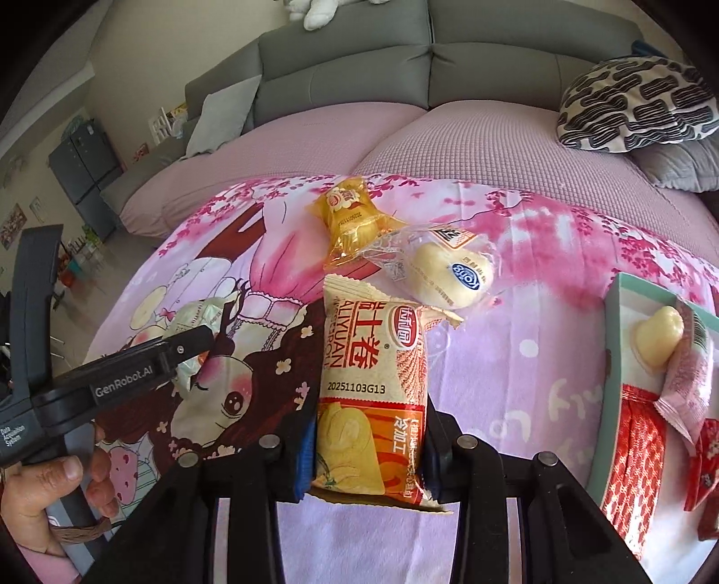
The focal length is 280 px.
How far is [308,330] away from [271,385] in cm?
4.9

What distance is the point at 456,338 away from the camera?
17.1cm

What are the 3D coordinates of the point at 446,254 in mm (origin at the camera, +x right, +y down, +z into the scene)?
(47, -36, 152)

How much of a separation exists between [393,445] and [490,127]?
1.667ft

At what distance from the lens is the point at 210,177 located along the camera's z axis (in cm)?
59.6

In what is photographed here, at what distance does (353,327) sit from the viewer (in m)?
0.103

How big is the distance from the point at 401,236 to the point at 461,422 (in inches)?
4.70

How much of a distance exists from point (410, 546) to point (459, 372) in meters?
0.105

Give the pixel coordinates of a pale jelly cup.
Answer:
[659,337]

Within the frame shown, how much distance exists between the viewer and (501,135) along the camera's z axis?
0.332 meters

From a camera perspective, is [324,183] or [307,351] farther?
[324,183]

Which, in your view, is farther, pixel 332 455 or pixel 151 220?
pixel 151 220

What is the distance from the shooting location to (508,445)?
0.408 ft

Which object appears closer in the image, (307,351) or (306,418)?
(306,418)

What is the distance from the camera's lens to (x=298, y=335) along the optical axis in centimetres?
20.2

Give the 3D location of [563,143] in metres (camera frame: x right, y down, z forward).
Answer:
(0.307, -0.269, 0.278)

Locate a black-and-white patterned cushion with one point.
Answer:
(638,103)

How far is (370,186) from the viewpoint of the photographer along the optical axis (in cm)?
30.7

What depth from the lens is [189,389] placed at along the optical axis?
0.192 m
